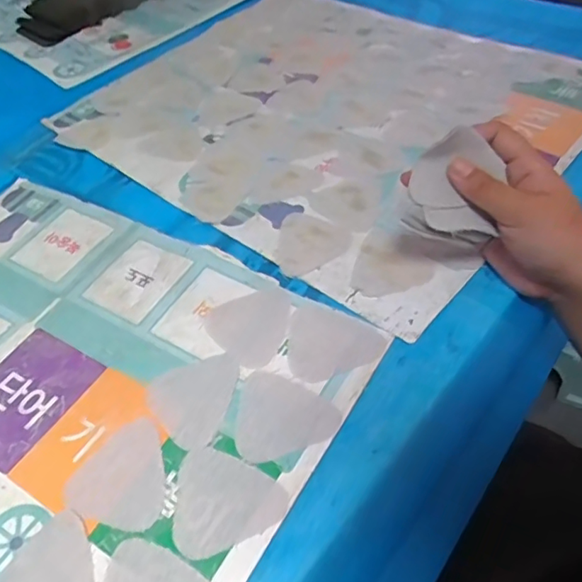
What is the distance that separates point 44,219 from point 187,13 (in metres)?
0.39

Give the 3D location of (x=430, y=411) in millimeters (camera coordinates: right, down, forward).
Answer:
(84, 73, 333)

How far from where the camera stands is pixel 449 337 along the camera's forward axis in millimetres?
365

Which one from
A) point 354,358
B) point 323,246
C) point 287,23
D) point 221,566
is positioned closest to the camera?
point 221,566

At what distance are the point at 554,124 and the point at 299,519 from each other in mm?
422

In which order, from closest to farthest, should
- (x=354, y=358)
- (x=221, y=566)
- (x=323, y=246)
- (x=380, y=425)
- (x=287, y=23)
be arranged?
1. (x=221, y=566)
2. (x=380, y=425)
3. (x=354, y=358)
4. (x=323, y=246)
5. (x=287, y=23)

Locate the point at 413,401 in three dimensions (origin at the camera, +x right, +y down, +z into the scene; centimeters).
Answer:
(7.4, 6.8, 33.5)

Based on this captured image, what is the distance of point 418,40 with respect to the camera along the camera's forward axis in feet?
2.00

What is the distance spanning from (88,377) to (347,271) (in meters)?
0.20

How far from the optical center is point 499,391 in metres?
0.38

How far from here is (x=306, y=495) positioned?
30.3 centimetres

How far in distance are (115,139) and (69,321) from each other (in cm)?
22.4

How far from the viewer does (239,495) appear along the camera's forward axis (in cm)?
30.6

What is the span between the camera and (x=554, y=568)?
14.86 inches

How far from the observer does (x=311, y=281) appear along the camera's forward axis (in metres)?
0.41

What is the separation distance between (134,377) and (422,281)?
210mm

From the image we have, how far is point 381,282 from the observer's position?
0.40 m

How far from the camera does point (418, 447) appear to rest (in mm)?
325

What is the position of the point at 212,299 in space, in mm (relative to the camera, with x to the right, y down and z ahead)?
(-57, 6, 402)

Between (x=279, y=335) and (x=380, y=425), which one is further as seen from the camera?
(x=279, y=335)

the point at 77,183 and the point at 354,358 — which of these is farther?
the point at 77,183

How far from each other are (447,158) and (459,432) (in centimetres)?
17.7

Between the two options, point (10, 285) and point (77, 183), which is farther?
point (77, 183)
